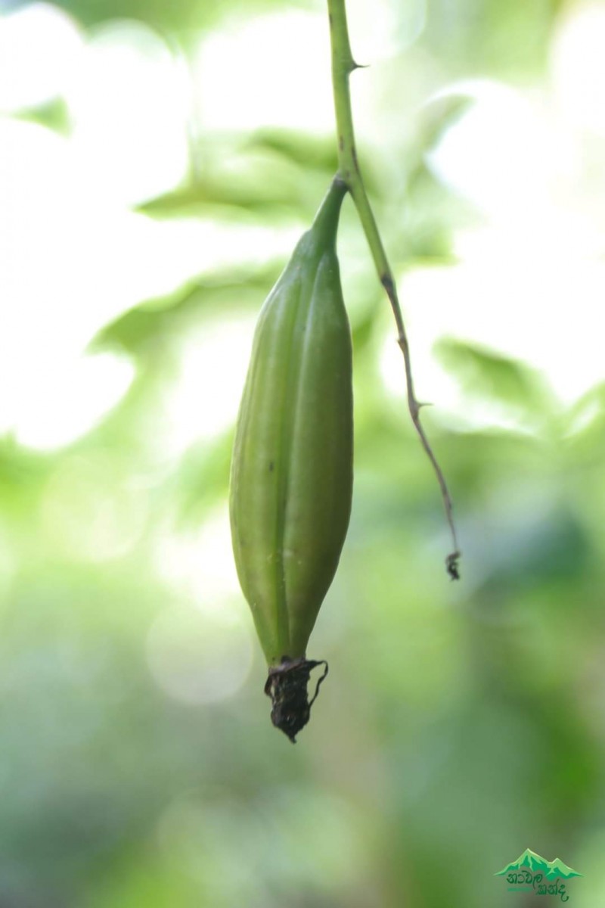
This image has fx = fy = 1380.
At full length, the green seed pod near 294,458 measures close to 0.064 m.
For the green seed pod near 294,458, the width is 0.013 m.
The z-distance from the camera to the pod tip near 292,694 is 0.161 m.
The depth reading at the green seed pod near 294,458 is 0.161 m.
